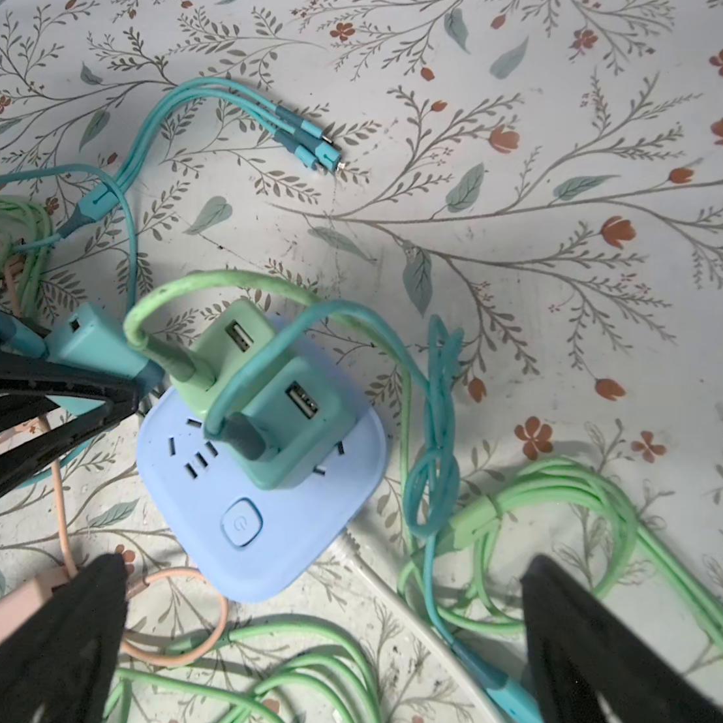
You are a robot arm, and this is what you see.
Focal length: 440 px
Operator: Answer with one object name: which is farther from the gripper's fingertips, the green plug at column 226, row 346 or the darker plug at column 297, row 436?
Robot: The green plug
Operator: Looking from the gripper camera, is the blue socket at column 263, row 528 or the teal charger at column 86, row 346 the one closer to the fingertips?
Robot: The blue socket
